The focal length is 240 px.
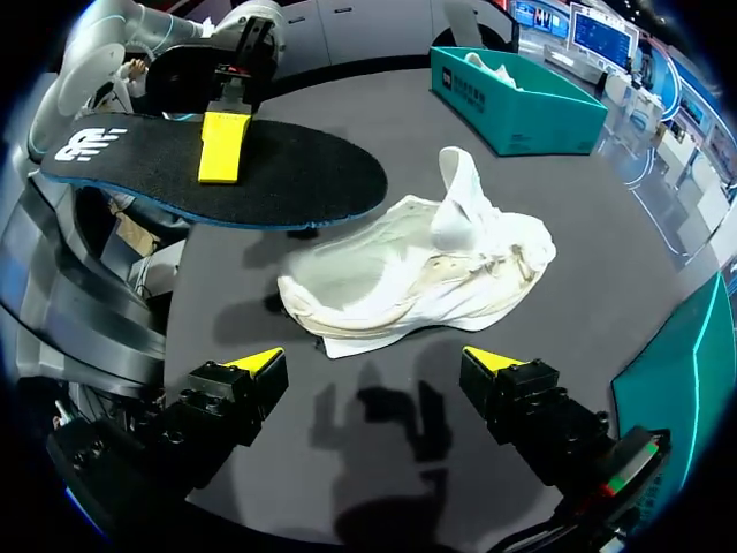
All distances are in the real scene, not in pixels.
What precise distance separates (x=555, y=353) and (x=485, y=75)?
447mm

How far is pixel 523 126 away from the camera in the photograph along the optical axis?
1.028 feet

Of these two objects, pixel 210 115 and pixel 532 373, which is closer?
pixel 532 373

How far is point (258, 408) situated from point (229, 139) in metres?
0.125

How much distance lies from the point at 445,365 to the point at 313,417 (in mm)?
146

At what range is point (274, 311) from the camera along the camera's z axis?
279 mm

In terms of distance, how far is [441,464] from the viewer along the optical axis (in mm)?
172

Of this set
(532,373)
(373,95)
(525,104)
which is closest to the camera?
(532,373)

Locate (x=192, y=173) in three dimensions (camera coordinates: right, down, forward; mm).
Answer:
(-91, -46, 92)

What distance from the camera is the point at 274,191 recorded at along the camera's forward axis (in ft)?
0.380

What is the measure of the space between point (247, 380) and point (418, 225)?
0.170 meters

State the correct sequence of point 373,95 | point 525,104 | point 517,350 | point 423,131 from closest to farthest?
point 517,350 → point 525,104 → point 423,131 → point 373,95

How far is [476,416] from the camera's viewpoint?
0.634 feet

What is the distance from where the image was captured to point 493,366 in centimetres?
8.7

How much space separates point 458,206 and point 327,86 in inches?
31.96

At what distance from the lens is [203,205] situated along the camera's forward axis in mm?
91

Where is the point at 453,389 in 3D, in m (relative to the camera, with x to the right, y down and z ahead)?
(0.079, 0.124, 0.212)

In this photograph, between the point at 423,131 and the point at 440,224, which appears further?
the point at 423,131

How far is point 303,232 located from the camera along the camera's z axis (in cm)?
33.6

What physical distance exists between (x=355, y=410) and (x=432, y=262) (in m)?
0.167

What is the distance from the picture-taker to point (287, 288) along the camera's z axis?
0.534 ft

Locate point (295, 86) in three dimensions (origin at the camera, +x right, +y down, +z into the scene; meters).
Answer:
(-0.789, -1.798, 1.891)
